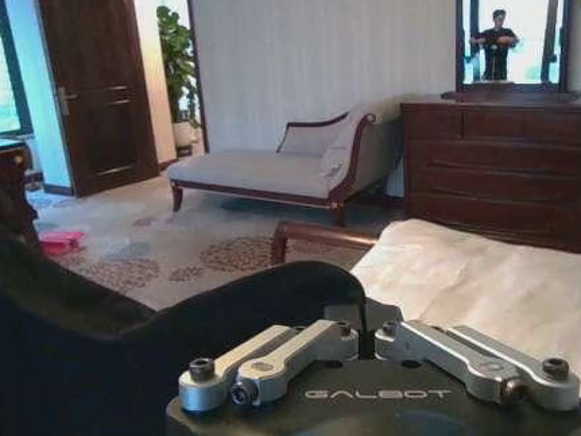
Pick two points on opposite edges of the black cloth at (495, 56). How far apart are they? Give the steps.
True size ≈ 31.4 cm
Edges: (495, 29), (495, 78)
Size in the image = 78 − 29 = 49 px
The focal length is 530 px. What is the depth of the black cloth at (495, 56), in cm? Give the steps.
Depth = focal length × true size ÷ size in the image = 530 × 31.4 ÷ 49 = 339.6 cm
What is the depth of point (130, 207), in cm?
445.9
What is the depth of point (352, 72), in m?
3.966
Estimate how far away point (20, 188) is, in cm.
324.3
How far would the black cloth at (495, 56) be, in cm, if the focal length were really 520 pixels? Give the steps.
Depth = focal length × true size ÷ size in the image = 520 × 31.4 ÷ 49 = 333.2 cm
